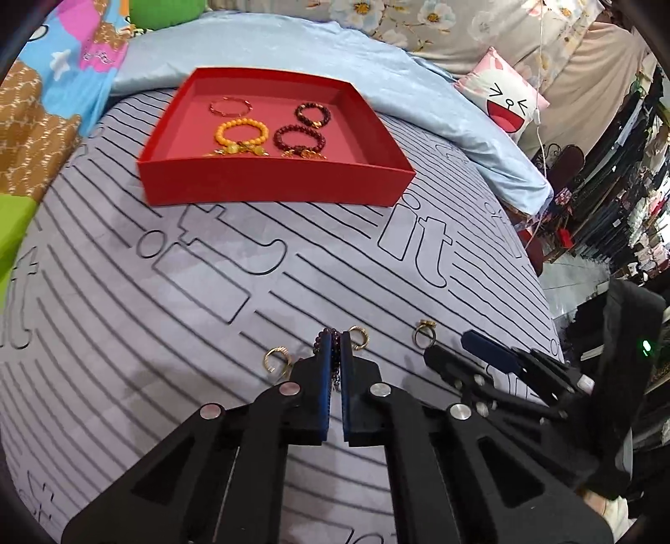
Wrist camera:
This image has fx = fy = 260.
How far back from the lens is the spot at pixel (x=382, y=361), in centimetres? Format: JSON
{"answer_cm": 18.0}

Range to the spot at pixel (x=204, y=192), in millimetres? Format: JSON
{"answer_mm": 182}

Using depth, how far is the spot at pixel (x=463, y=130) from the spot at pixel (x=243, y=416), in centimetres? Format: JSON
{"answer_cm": 59.7}

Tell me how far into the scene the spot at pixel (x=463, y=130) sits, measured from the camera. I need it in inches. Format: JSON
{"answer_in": 17.5}

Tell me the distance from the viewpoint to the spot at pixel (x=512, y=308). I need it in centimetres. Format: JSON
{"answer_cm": 25.8}

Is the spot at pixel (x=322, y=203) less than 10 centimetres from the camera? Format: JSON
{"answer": false}

